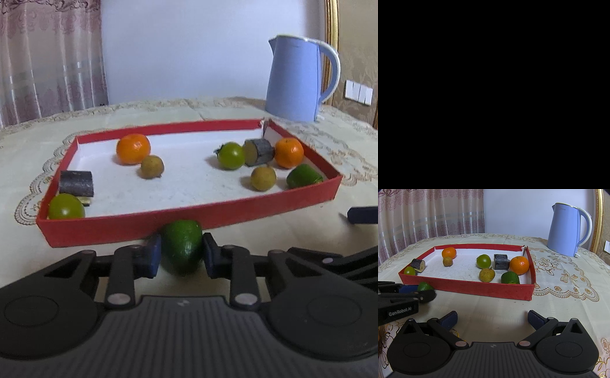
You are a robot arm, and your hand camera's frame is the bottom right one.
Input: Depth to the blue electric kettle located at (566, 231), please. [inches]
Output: 13.0 inches
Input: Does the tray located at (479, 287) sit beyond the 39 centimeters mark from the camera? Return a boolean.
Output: false
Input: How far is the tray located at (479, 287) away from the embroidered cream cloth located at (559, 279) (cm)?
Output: 19.6 centimeters
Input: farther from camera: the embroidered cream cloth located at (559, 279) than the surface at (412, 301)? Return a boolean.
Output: true
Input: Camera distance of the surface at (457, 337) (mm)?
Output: 63 millimeters
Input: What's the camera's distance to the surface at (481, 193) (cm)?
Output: 97.4 centimeters
